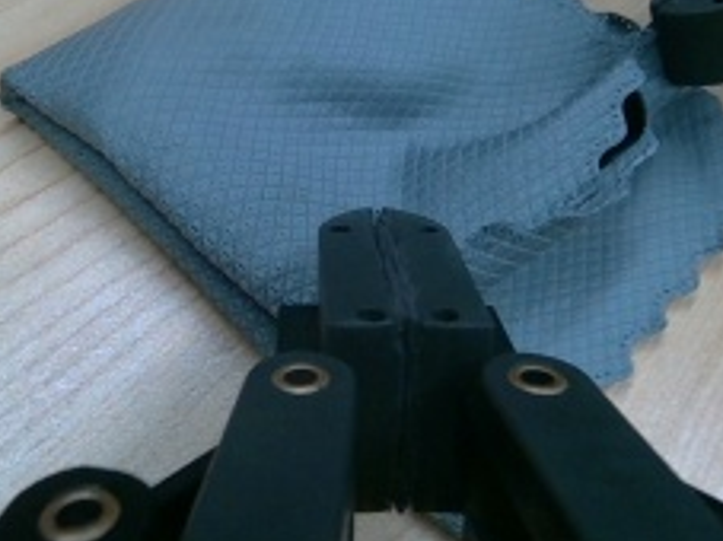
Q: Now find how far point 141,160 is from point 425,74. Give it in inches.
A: 2.4 inches.
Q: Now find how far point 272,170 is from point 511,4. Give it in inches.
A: 3.2 inches.
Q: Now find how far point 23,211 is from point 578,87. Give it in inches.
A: 4.5 inches.
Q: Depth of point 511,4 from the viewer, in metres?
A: 0.163 metres.
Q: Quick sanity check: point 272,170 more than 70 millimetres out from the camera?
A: Yes.
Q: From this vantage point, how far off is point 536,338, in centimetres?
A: 11.9 centimetres.
